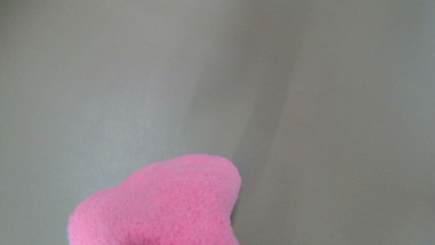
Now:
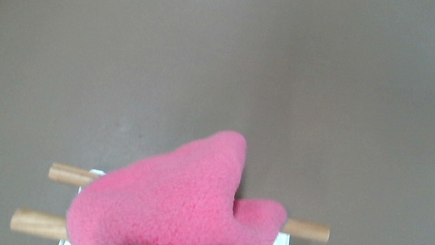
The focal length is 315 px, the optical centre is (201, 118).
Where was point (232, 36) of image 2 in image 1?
[226, 127]
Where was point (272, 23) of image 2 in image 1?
[270, 109]
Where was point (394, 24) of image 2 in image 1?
[400, 109]
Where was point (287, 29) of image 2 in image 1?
[285, 117]
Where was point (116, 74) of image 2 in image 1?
[104, 174]
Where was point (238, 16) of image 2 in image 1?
[235, 102]
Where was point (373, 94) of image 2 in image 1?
[366, 195]
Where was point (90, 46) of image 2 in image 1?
[78, 141]
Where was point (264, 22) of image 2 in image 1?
[262, 109]
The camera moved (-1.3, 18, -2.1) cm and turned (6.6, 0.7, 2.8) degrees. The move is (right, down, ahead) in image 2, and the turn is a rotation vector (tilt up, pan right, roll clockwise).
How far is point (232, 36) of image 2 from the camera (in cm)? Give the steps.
Same point in image 1: (226, 127)
Lens distortion: small
Corrected for the turn = (226, 127) rotated by (-6.6, -0.7, -2.8) degrees = (224, 162)
Shift in y = 162 - 36 = 126 px
Pixels from centre = 162 - 118 = 44 px
Depth = (focal length × move down - pixels from centre × move ahead) / shift = (315 × 18 - 44 × (-2.1)) / 126 = (5670 - (-92.4)) / 126 = 5762.4 / 126 = 45.7 cm
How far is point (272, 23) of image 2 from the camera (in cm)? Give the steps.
Same point in image 1: (270, 109)
Lens distortion: small
Corrected for the turn = (270, 109) rotated by (-6.6, -0.7, -2.8) degrees = (267, 142)
Shift in y = 142 - 23 = 119 px
Pixels from centre = 142 - 118 = 24 px
Depth = (focal length × move down - pixels from centre × move ahead) / shift = (315 × 18 - 24 × (-2.1)) / 119 = (5670 - (-50.4)) / 119 = 5720.4 / 119 = 48.1 cm
